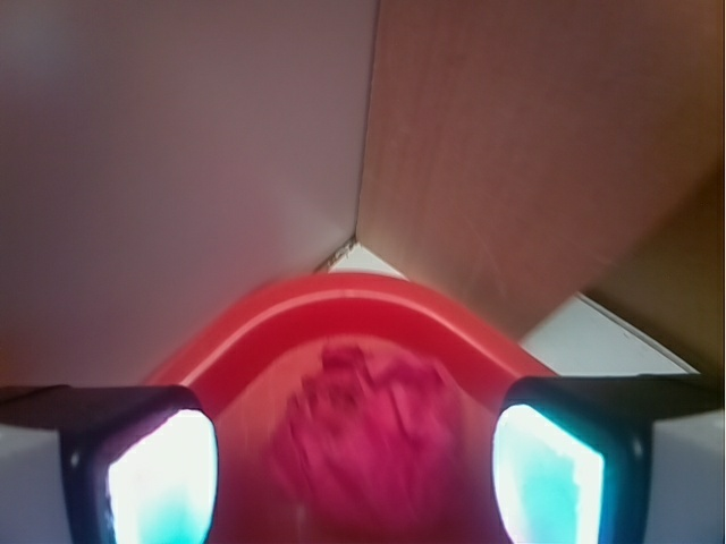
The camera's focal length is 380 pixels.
Estimate the true distance between the spot at 314,281 and the spot at 505,227. (in centimetres) Answer in JSON.
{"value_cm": 6.5}
Estimate the true distance between the spot at 42,41 and the spot at 470,496. (in centimetres) Answer in JSON.
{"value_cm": 14.2}
Estimate the true distance between the spot at 389,308 and the spot at 483,184. (in centimetres) Answer in JSON.
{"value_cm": 5.1}
how far away is the spot at 314,281 from the camera in this shot
(in centimetres) Answer in JSON.
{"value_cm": 13.3}
farther from camera: the spot at 505,227 than the spot at 389,308? Answer in JSON.
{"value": false}
I want to know how far the spot at 470,496 is from the camera. (in centimetres) Answer in JSON.
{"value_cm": 10.8}
By what amount is the spot at 699,315 deeper than the spot at 483,184? (in centimetres) Answer in JSON.
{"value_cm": 2.8}
Estimate depth: the spot at 42,41. (in centimetres) Answer in JSON.
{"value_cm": 4.8}
